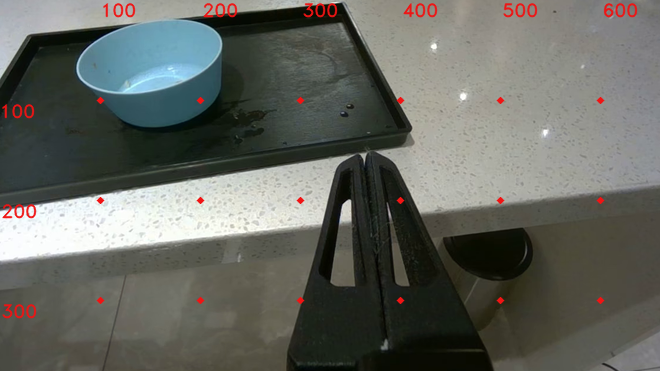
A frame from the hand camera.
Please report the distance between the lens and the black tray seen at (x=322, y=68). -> 40.1 cm
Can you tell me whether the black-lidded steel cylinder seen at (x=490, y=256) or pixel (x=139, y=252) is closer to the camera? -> pixel (x=139, y=252)
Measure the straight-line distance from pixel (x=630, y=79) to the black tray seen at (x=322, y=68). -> 32.6 cm
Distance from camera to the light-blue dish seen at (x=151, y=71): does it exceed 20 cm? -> yes
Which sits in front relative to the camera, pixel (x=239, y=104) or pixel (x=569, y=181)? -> pixel (x=569, y=181)
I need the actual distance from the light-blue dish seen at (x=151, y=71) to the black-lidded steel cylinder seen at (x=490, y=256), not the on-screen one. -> 77.4 cm
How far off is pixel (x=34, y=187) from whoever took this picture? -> 28.2 cm
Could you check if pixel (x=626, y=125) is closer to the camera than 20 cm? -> no
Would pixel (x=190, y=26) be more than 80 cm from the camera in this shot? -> no
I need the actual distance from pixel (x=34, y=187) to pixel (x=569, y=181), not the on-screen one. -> 41.1 cm
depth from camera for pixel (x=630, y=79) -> 39.4 cm
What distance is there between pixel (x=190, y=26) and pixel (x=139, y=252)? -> 22.9 cm
